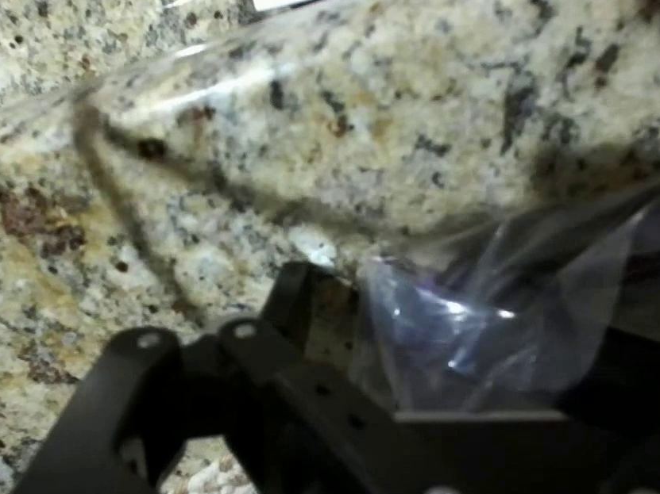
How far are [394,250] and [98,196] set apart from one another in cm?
8.1

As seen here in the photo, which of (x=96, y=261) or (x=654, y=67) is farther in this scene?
(x=96, y=261)

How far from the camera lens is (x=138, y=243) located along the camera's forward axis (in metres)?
0.161

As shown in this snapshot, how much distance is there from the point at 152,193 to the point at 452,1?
0.288 ft

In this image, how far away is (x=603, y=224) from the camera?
14.4 cm

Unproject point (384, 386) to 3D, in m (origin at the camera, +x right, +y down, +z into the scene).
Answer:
(0.015, 0.038, 0.161)

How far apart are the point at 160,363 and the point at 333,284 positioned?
0.069 m

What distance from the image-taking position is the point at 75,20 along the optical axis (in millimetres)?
244

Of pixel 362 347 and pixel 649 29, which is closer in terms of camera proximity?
pixel 649 29

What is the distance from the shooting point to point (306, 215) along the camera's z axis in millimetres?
155

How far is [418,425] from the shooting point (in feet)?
0.315

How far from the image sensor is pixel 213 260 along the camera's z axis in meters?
0.163

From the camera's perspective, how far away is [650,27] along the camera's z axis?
12.9 centimetres

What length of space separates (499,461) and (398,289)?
0.237 ft

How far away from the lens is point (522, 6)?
127 mm

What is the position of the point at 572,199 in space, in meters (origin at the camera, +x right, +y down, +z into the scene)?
(0.062, -0.012, 0.151)

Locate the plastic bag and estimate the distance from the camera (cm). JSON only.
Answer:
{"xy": [492, 321], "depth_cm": 15.1}

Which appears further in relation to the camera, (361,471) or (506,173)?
(506,173)
